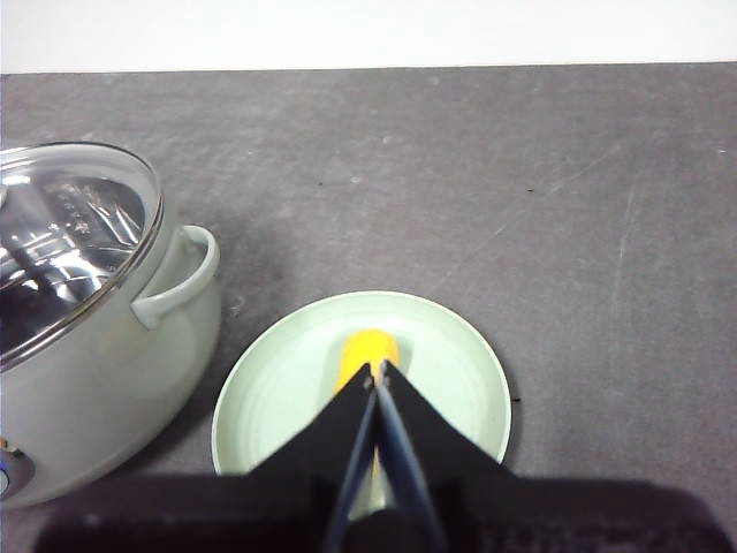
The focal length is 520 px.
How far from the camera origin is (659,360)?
373mm

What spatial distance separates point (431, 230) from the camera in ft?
1.650

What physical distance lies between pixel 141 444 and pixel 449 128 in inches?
18.61

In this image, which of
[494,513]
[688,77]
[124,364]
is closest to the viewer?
[494,513]

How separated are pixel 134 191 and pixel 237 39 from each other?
51.4cm

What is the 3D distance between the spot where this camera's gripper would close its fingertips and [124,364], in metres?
0.233

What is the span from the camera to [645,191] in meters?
0.503

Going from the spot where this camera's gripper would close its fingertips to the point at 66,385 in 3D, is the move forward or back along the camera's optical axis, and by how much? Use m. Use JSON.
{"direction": "forward", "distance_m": 0.152}

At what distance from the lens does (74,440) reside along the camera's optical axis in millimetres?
305

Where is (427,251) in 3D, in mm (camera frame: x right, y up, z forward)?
(47, 22, 484)

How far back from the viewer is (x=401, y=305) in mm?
414

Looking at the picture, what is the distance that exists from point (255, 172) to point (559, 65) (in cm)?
43.6

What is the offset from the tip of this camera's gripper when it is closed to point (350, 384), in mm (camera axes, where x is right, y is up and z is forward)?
(-6, 2, -20)

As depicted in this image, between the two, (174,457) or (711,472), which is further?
(174,457)

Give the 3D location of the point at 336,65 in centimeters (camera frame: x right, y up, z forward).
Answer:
(-6.2, 31.9, 79.3)

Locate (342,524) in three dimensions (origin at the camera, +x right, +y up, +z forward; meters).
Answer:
(-0.005, -0.039, 0.081)

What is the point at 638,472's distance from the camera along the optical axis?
321mm

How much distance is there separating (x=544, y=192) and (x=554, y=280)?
121 millimetres

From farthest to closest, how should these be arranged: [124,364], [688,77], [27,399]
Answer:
[688,77]
[124,364]
[27,399]

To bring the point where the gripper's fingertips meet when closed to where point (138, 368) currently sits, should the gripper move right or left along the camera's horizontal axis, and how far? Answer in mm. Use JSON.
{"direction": "left", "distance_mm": 146}

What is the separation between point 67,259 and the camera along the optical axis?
0.443 meters

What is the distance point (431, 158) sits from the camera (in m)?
0.590

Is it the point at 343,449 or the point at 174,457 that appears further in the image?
the point at 174,457

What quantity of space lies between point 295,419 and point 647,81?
594 millimetres

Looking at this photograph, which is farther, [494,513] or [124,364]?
[124,364]

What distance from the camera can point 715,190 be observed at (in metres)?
0.492

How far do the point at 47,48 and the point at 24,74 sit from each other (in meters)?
0.090
